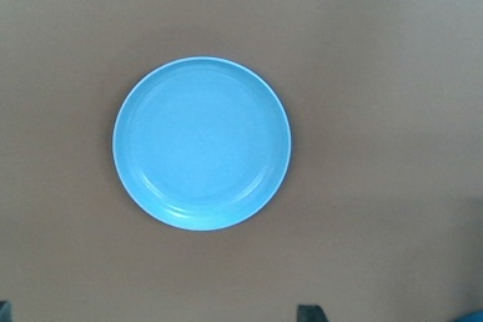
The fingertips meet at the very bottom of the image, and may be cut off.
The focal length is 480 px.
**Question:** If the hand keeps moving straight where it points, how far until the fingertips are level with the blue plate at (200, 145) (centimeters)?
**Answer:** It's 39 centimeters.

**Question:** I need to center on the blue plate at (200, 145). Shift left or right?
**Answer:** Right!

